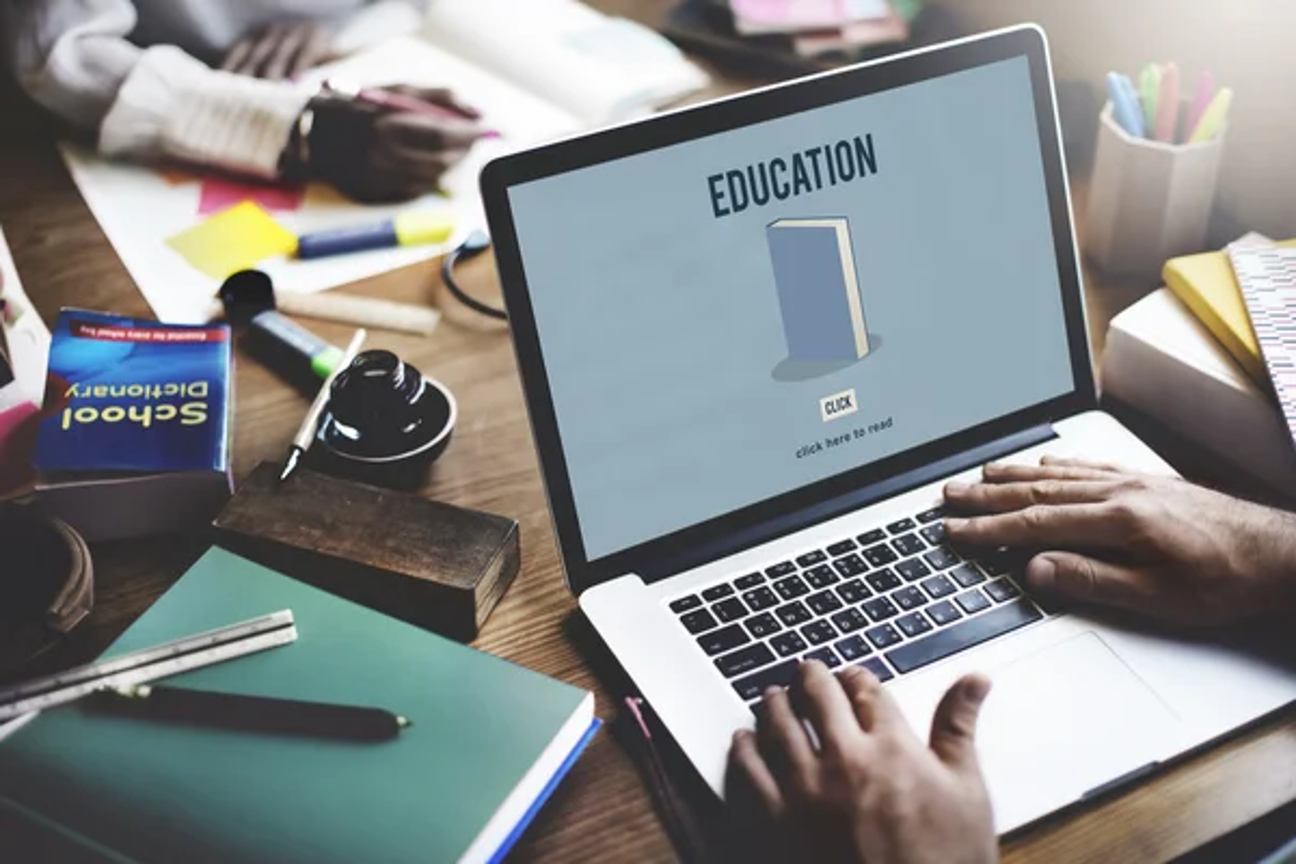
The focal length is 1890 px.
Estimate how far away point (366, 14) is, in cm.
174.6
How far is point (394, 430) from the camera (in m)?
1.188
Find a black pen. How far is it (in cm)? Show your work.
Position in the image: (260, 713)
Opposite edges: (109, 692), (409, 724)
Apparent size = sqrt((409 - 109)**2 + (724 - 692)**2) = 302 px
Actual size ~ 16.2 cm
Depth = focal length * actual size / apparent size = 1890 * 16.2 / 302 = 101.4 cm
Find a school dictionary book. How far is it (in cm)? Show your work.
Position in the image: (135, 426)
Opposite edges: (124, 536), (147, 320)
Apparent size = sqrt((147 - 124)**2 + (536 - 320)**2) = 217 px
Actual size ~ 13.3 cm
Depth = focal length * actual size / apparent size = 1890 * 13.3 / 217 = 115.8 cm
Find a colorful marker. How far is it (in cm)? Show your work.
Position in the image: (376, 236)
Opposite edges: (299, 247), (452, 225)
Apparent size = sqrt((452 - 299)**2 + (247 - 225)**2) = 155 px
Actual size ~ 11.6 cm
Depth = focal length * actual size / apparent size = 1890 * 11.6 / 155 = 141.4 cm
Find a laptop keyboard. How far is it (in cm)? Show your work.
Position in the image: (856, 608)
Opposite edges: (692, 633), (1016, 586)
Apparent size = sqrt((1016 - 692)**2 + (633 - 586)**2) = 327 px
Actual size ~ 18.9 cm
Depth = focal length * actual size / apparent size = 1890 * 18.9 / 327 = 109.2 cm
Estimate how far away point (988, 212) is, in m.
1.170
